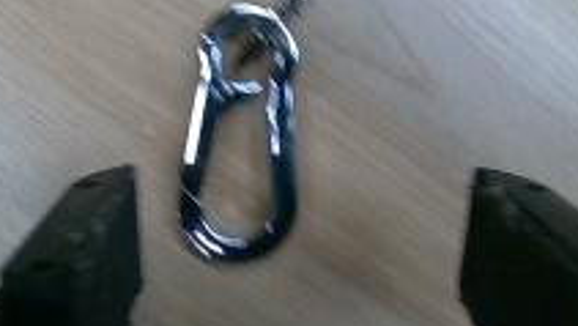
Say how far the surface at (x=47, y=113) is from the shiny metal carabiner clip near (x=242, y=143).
3.8 centimetres
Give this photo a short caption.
Shiny carabiner between gripper fingers
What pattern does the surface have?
Streaky wood grain
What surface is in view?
It looks like a light brown surface with a wood grain.
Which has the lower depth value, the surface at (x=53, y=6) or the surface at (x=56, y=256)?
the surface at (x=56, y=256)
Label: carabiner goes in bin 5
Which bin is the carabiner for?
The carabiner goes in bin 5.
